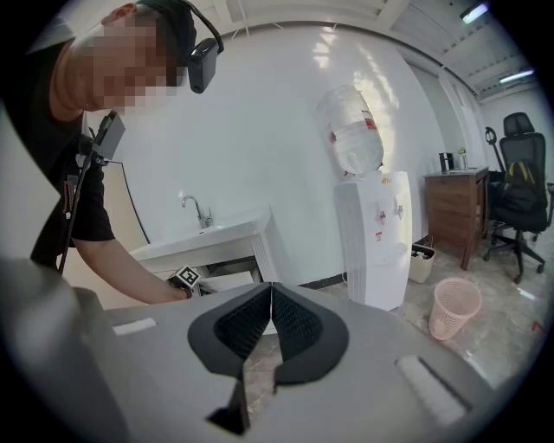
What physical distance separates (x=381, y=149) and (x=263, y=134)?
765 mm

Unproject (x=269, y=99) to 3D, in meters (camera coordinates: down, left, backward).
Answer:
(-0.929, 0.027, -0.819)

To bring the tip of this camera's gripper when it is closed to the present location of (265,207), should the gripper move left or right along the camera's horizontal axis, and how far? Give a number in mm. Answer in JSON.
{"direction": "left", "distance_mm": 51}

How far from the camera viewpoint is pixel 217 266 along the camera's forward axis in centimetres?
62.0

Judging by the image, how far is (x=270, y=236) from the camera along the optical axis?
98.5 cm

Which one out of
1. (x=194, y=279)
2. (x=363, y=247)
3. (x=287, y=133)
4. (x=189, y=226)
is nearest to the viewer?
(x=194, y=279)

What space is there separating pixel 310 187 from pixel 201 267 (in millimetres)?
850

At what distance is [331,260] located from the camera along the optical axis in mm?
999

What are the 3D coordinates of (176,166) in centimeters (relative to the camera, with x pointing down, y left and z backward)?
(-44.5, 83.5, -93.2)

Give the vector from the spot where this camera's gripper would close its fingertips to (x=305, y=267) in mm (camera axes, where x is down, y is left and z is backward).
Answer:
(356, -277, -911)

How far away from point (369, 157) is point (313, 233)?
0.64 m

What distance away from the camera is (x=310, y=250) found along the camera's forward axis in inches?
39.05

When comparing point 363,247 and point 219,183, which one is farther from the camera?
point 219,183

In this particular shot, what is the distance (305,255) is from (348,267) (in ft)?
1.09

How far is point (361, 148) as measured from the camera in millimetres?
494

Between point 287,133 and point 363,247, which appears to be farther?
point 287,133

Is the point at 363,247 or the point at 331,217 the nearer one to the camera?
the point at 363,247

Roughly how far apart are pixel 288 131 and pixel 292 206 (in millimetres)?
557

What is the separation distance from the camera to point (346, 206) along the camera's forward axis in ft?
2.11

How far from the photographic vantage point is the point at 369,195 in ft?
1.56

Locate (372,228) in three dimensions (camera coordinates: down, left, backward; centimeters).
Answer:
(4.8, -44.7, -50.4)

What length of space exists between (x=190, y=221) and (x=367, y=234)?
4.010 feet

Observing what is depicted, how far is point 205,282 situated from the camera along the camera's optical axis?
378mm

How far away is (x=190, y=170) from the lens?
93.4cm

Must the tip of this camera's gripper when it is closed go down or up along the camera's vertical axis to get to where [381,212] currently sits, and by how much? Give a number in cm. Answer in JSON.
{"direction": "up", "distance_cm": 7.8}

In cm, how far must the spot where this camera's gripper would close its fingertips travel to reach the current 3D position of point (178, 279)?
35.3

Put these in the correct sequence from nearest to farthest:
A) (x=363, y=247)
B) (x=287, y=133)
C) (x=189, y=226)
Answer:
(x=363, y=247) → (x=287, y=133) → (x=189, y=226)
